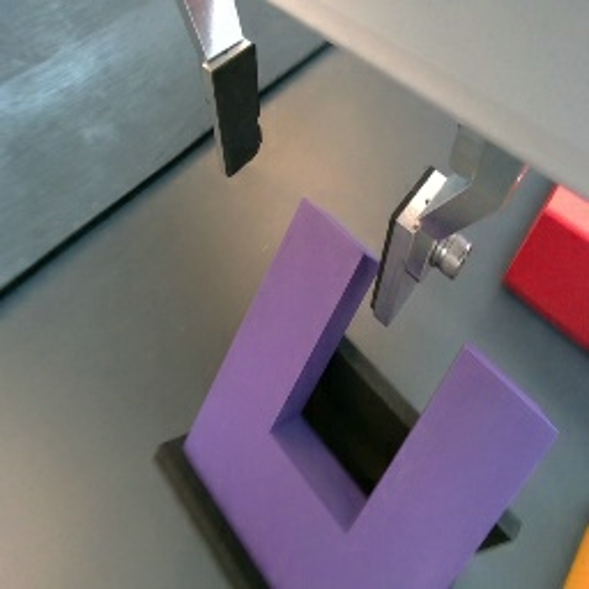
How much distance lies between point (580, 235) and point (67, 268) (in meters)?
0.305

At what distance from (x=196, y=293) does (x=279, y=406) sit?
0.371 feet

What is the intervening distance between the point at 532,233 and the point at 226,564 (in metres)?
0.203

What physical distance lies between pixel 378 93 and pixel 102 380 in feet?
0.925

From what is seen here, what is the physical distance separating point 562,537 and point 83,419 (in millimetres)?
248

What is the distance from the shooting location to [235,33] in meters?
0.151

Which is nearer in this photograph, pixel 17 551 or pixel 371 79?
pixel 17 551

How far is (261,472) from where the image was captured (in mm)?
141

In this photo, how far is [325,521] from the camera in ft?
0.422

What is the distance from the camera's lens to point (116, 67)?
25.4cm

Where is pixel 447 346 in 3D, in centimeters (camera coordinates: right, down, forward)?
(9.6, 2.4, 21.5)

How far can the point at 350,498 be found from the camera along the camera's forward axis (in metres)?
0.143

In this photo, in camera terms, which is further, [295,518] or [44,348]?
[44,348]

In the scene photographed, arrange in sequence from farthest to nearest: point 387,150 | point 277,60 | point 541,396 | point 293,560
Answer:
point 277,60, point 387,150, point 541,396, point 293,560

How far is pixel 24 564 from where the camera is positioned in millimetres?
167

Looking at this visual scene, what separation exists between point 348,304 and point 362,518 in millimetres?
58

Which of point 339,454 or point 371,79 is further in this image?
point 371,79

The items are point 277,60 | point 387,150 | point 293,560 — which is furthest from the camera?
point 277,60

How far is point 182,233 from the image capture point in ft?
0.829

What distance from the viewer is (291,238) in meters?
0.139

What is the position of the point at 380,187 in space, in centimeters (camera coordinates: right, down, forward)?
(7.1, -6.1, 27.2)

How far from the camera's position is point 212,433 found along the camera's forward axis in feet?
0.499

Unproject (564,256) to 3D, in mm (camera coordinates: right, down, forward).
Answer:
(152, -15, 195)
